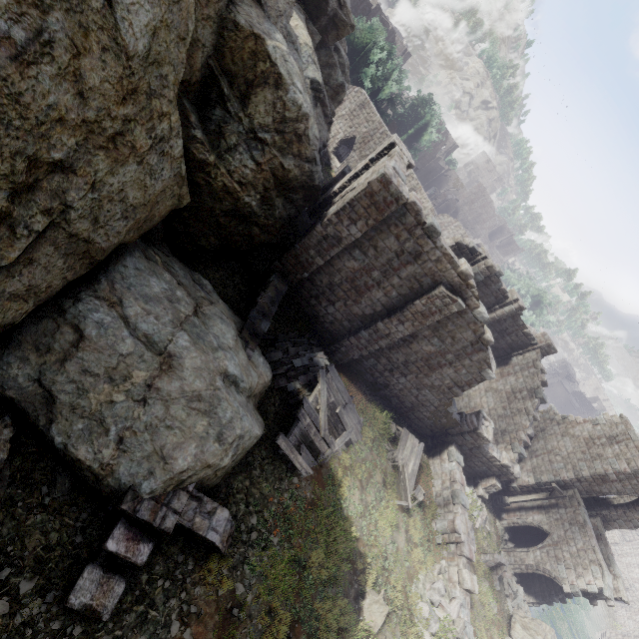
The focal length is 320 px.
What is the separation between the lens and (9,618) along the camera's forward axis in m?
5.34

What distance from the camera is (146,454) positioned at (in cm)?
698

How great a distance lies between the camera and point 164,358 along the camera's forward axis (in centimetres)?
790

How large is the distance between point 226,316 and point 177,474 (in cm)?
502

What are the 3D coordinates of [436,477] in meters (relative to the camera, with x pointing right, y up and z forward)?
(6.62, -8.93, 18.03)

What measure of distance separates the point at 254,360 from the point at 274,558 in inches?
227

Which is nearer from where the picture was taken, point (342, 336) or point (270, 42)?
point (270, 42)

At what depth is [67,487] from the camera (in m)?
6.54

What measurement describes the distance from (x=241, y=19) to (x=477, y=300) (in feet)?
39.6

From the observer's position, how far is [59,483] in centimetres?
652

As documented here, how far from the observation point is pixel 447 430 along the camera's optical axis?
18.7 meters

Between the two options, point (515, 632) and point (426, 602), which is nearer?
point (426, 602)

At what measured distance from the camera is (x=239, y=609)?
7898 mm

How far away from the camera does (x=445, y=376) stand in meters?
16.3

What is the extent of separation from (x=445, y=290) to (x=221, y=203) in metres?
9.10

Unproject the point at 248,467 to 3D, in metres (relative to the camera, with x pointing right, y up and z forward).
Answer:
(-2.22, -4.62, 9.95)

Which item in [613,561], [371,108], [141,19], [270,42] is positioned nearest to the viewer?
[141,19]

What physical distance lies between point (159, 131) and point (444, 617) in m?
18.7

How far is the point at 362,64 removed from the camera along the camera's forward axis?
3581cm

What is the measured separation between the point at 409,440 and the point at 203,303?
12.7 metres

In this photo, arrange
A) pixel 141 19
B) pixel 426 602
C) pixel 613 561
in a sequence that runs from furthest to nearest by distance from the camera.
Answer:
pixel 613 561 → pixel 426 602 → pixel 141 19

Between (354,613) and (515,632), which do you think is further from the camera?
(515,632)

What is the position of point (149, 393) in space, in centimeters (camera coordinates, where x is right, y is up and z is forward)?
(-392, -171, 736)
